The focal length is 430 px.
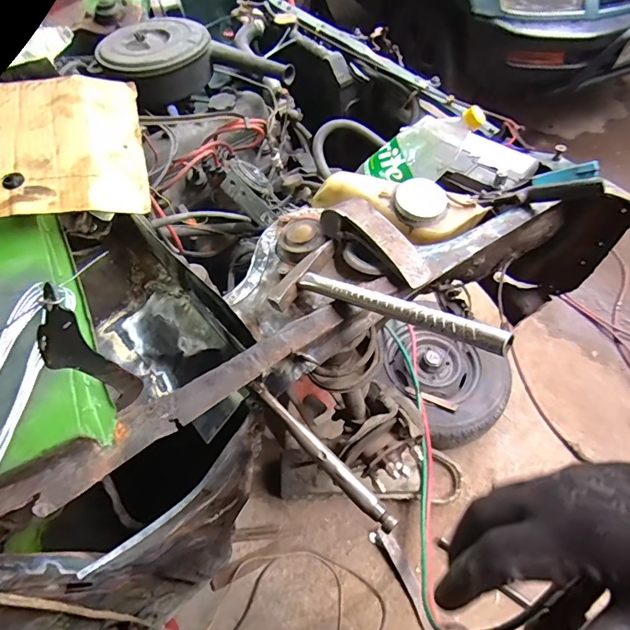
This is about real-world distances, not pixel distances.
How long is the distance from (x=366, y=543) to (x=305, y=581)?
0.205 m

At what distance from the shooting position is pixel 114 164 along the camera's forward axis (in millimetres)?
528

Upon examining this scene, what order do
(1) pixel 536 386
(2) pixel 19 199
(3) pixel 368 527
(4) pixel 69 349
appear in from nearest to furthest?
(4) pixel 69 349 < (2) pixel 19 199 < (3) pixel 368 527 < (1) pixel 536 386

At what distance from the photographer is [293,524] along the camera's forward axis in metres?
1.287

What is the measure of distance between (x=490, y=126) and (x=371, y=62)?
34.9cm

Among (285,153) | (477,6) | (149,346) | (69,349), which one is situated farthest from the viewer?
(477,6)

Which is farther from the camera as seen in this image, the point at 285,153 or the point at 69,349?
the point at 285,153

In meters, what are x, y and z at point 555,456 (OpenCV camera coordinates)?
(0.816, 0.481, 1.484)

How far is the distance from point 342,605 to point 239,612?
281 mm

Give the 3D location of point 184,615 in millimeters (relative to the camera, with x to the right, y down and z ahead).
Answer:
(-370, 848, 1235)

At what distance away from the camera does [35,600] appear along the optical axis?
40.8 centimetres

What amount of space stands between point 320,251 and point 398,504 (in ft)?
3.453

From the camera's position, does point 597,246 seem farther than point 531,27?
No

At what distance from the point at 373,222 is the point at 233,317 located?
20.6cm

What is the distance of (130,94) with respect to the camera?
560 mm

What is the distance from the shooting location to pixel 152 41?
943 millimetres

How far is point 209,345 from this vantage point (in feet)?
1.787

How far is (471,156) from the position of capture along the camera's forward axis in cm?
73.0

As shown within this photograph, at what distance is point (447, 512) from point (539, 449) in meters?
0.432

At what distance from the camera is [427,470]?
135.0 centimetres

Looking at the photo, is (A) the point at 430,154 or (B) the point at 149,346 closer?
(B) the point at 149,346

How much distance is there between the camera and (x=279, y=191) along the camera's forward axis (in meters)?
1.005

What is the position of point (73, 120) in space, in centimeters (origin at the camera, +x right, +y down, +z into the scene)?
(-29.7, -24.0, 52.7)
